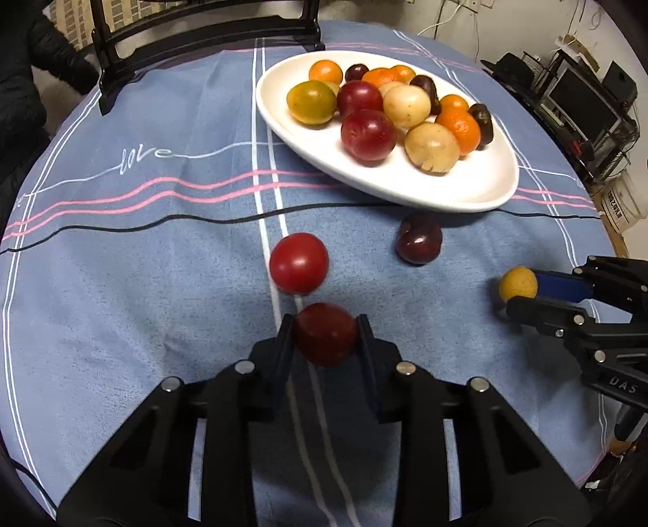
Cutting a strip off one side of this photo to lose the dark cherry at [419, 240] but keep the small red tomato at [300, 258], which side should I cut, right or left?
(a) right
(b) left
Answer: (a)
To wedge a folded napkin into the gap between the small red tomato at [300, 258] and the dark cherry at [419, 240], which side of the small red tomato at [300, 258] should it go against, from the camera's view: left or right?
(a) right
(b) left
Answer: (a)
